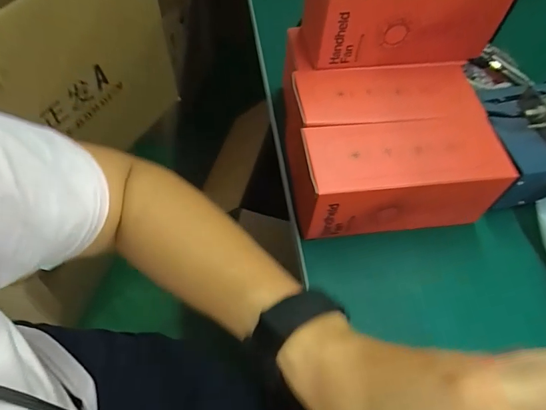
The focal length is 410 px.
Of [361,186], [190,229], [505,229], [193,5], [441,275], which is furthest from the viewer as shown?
[193,5]

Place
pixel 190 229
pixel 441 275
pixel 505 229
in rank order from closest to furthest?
pixel 190 229 → pixel 505 229 → pixel 441 275

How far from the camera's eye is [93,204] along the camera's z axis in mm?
267

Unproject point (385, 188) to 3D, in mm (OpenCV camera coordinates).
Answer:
(96, -15, 348)

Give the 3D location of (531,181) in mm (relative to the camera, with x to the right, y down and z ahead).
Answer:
(250, -23, 393)

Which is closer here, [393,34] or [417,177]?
[417,177]

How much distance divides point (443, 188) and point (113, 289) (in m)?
0.932

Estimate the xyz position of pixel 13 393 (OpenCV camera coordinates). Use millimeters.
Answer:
(-124, 90, 194)

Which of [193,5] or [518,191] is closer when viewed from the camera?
[518,191]

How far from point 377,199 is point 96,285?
914 millimetres

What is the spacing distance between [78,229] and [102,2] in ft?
2.323

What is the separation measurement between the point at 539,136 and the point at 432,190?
140 mm

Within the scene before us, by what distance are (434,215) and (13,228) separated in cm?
34.7

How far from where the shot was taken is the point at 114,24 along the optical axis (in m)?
0.830

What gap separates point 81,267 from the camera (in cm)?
103.2

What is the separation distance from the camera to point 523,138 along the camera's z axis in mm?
398

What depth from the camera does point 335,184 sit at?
34.4 centimetres

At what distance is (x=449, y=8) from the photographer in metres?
0.374

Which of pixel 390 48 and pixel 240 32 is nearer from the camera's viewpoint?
pixel 390 48

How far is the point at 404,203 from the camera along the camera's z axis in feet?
1.212

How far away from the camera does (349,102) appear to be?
39.2 cm

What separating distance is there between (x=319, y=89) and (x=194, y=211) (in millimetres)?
193

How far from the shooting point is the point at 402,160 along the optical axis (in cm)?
36.6
